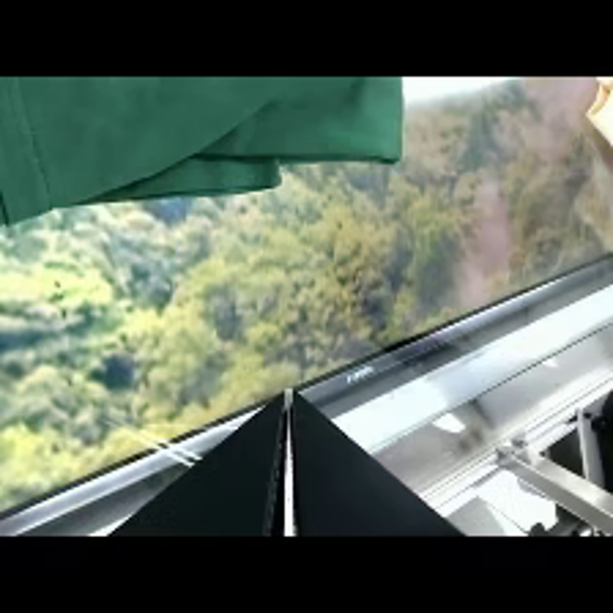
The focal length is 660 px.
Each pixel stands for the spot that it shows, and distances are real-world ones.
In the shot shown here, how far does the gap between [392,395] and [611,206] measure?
366 millimetres

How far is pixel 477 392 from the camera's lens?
1.885 feet

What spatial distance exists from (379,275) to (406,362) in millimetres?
78

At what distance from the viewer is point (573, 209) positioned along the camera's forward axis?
659mm

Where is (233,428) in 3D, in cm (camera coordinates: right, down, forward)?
(-3.6, 7.7, 45.4)

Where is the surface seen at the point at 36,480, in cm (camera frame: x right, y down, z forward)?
(-14.3, 9.4, 37.9)

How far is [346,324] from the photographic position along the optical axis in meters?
0.502

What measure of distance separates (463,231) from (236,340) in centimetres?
23.9

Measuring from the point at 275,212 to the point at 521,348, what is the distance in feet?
0.958

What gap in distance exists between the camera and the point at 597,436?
2.136 feet

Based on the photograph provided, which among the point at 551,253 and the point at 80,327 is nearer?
the point at 80,327

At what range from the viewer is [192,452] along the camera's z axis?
1.433 feet

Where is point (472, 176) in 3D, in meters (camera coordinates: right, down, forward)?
(0.161, -0.122, 0.568)

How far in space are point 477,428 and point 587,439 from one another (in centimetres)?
14.5

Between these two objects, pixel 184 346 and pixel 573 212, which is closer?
pixel 184 346

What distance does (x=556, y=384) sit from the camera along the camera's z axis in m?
0.642

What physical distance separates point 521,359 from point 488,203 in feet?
0.485

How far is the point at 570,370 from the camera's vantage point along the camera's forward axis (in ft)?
2.151

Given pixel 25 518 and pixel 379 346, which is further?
pixel 379 346

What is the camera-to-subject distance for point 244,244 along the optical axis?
0.444 meters

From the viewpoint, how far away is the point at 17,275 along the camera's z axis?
36.1 cm
